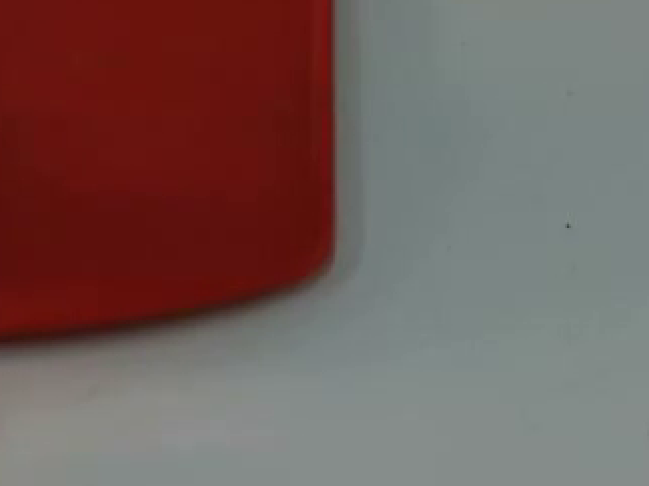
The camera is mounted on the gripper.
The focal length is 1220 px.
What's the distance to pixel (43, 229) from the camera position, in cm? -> 56.2 centimeters
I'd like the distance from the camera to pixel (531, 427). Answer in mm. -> 455 millimeters
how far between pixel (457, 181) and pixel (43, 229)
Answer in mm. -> 186 millimeters
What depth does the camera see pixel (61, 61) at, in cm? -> 64.3 centimeters
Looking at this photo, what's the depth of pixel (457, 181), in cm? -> 55.1 centimeters
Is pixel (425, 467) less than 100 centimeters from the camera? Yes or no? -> yes
